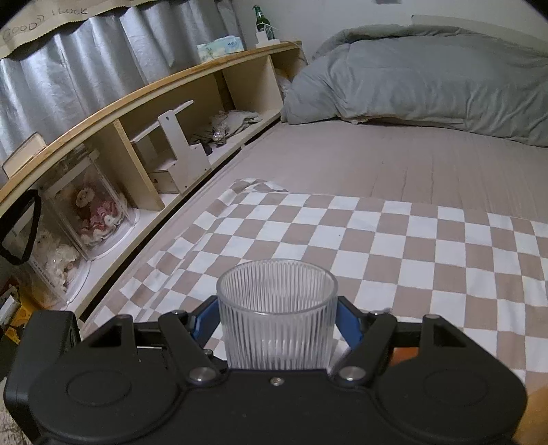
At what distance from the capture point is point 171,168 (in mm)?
573

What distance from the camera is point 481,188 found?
42.7 centimetres

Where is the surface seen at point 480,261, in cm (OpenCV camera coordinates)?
(23.7, 2.9, 23.2)

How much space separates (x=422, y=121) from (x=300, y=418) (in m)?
0.90

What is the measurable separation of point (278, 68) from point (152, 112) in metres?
0.71

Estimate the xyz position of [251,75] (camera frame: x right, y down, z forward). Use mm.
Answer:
(-119, -681, 916)

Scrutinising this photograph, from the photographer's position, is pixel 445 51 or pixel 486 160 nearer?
pixel 486 160

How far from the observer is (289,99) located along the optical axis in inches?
32.91

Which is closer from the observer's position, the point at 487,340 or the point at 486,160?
the point at 487,340

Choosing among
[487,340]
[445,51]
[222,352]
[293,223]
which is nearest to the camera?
[487,340]

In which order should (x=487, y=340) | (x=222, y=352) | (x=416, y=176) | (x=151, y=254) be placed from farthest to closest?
(x=416, y=176) > (x=151, y=254) > (x=222, y=352) > (x=487, y=340)

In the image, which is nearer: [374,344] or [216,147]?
[374,344]

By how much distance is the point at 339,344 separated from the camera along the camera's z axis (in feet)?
0.67

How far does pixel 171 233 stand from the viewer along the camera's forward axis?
503 millimetres

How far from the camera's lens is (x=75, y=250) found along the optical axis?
47.2cm

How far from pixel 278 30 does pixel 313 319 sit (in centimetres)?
141.1

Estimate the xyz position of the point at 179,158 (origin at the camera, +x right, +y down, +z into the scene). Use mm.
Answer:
(-250, -198, 585)

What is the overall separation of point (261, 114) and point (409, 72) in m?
0.63

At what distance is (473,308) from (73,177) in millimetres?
699

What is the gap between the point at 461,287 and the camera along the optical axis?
0.22 metres

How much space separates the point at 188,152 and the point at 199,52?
1.640 ft

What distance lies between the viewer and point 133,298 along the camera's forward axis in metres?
0.38

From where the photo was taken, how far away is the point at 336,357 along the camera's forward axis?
194 mm
